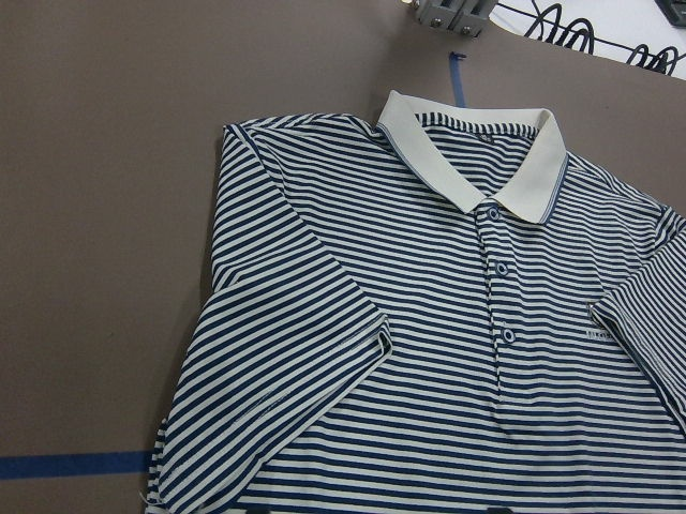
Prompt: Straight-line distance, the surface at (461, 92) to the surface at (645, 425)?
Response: That's roughly 31.1 cm.

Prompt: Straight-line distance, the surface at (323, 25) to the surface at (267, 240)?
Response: That's roughly 22.5 cm.

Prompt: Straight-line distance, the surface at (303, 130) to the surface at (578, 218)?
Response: That's roughly 24.7 cm.

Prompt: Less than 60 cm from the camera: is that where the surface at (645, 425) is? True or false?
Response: true

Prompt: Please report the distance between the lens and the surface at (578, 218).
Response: The depth is 43.0 cm.

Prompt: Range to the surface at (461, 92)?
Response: 45.6 cm, roughly.

